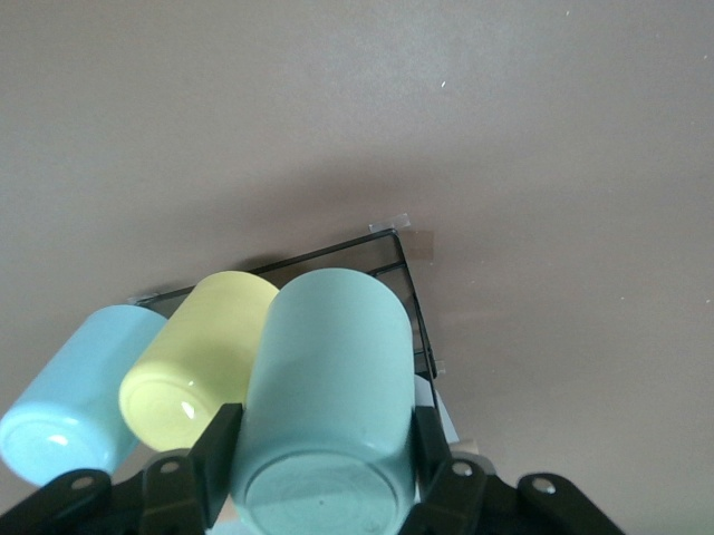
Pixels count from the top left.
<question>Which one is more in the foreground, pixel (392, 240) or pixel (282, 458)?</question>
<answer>pixel (282, 458)</answer>
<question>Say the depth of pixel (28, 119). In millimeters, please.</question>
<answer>309</answer>
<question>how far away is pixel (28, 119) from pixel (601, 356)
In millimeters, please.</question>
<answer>482</answer>
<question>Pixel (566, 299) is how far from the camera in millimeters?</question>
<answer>345</answer>
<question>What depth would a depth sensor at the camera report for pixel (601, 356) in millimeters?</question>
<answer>361</answer>
